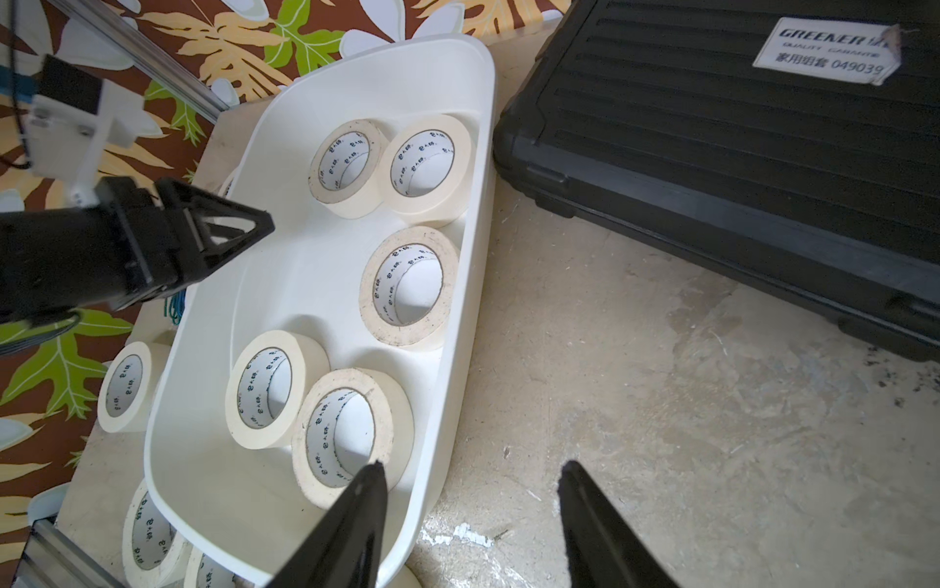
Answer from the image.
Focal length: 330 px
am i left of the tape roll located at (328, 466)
no
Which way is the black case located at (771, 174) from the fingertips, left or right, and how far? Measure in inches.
right by 7 in
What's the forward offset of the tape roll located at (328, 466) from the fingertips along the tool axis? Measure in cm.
15 cm
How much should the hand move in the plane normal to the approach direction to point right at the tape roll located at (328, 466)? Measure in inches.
left by 5 in, down by 8 in
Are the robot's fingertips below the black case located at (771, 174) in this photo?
yes
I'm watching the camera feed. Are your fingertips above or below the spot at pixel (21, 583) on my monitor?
above
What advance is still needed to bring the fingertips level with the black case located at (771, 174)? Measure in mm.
148 mm
